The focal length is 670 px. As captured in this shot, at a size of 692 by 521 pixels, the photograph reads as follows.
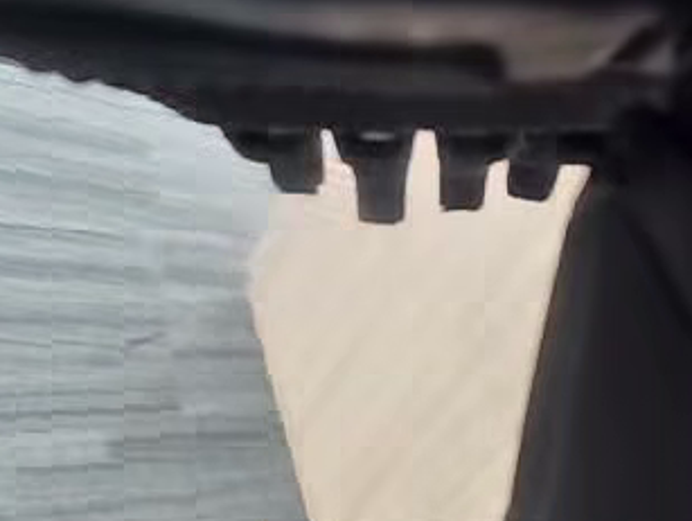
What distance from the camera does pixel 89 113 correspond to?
1145mm

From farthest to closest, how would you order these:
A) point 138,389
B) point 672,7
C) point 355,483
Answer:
point 138,389
point 355,483
point 672,7

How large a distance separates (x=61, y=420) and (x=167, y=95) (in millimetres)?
764

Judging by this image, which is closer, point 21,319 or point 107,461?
point 107,461

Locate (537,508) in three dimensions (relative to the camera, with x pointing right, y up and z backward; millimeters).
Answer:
(26, -34, -90)

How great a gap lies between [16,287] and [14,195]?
163mm

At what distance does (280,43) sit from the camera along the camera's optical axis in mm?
57

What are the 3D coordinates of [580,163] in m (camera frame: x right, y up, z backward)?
(0.028, 0.011, -0.077)

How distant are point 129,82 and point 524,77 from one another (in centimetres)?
3.9

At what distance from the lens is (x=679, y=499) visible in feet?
0.254

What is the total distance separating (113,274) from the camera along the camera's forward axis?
0.927 meters

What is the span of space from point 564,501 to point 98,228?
37.71 inches

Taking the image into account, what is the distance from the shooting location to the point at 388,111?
6.7cm

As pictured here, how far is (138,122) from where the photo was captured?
3.872ft

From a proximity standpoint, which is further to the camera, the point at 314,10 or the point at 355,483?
the point at 355,483

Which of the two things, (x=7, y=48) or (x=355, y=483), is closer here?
(x=7, y=48)

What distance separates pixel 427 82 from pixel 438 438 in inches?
23.38

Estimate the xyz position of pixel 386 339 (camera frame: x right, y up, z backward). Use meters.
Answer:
(0.046, -0.087, -0.717)

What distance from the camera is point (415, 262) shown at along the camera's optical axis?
0.682 meters

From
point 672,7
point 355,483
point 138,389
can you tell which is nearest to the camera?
point 672,7

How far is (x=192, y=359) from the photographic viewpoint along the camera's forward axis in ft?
2.886

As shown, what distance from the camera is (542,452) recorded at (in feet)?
0.289
